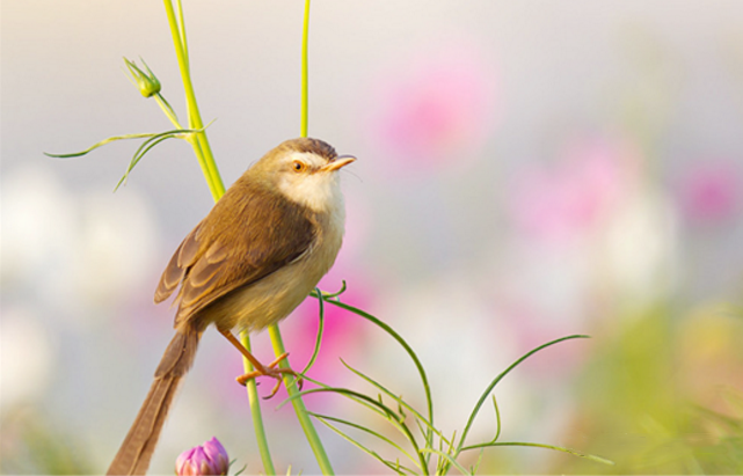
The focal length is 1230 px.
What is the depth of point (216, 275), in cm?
38.5
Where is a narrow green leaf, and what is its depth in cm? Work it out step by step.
Position in the image: (543, 446)
Edges: (461, 448), (613, 462)
Size in pixels = sqrt((613 - 461)^2 + (462 - 448)^2) = 153 px
Real size: about 3.9 cm
Depth = focal length * real size / size in pixels = 1230 * 3.9 / 153 = 31.4 cm
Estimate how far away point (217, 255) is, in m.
0.39
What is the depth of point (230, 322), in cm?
39.0
